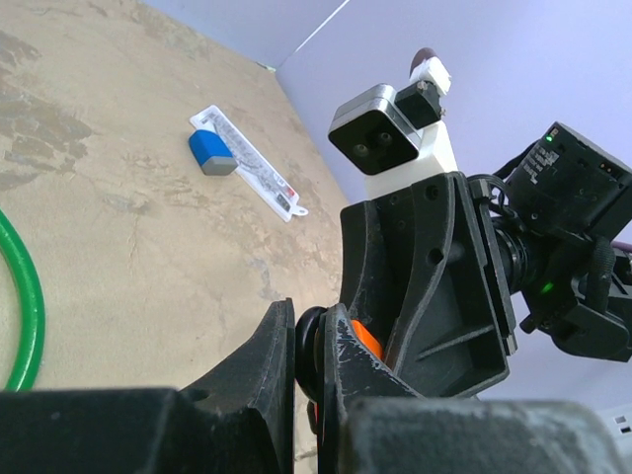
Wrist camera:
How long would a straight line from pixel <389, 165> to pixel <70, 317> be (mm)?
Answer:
225 millimeters
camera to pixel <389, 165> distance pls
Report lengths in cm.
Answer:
24.5 centimeters
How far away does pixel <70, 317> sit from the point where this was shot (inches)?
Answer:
11.0 inches
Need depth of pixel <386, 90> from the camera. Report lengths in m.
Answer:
0.226 meters
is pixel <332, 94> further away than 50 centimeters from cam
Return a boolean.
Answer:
True
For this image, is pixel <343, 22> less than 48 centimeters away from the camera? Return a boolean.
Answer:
False
